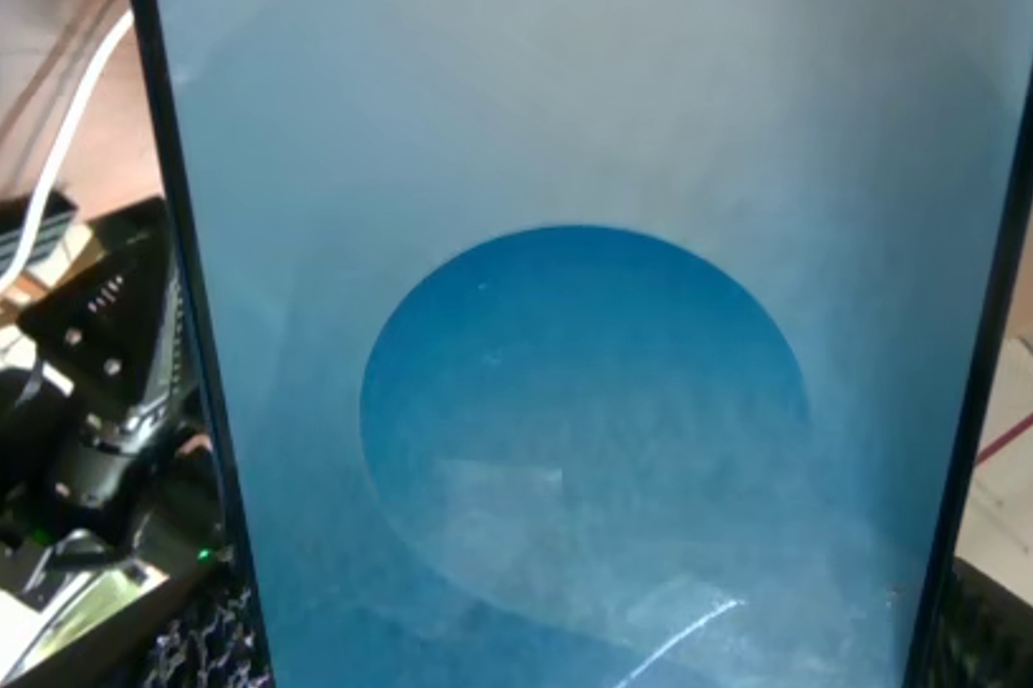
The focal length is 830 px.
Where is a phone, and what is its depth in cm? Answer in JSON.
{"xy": [601, 122], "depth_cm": 6.9}
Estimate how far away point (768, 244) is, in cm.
7.2
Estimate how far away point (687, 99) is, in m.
0.068
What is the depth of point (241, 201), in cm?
7.2
